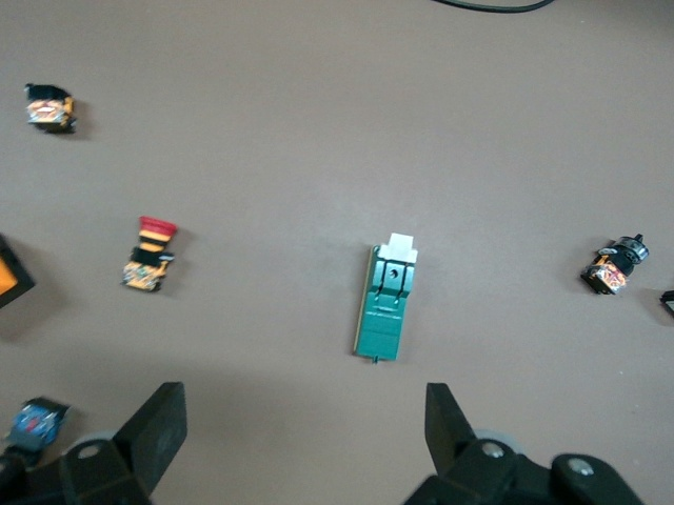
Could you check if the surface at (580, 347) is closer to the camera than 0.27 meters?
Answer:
No
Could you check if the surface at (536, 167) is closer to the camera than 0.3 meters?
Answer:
No
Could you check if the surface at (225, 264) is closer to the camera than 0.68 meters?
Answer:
Yes
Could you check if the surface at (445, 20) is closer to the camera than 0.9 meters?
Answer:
Yes
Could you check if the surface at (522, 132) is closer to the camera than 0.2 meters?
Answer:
No
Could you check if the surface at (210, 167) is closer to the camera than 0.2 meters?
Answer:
No
